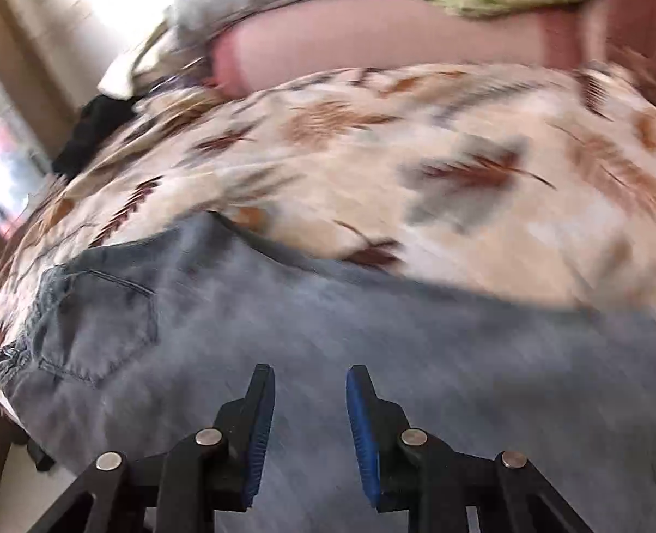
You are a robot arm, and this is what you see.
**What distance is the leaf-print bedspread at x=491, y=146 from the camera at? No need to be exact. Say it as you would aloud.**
Thirty-one centimetres

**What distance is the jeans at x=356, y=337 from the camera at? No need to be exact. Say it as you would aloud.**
Twenty centimetres

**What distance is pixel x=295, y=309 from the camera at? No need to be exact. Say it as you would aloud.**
Twenty-three centimetres

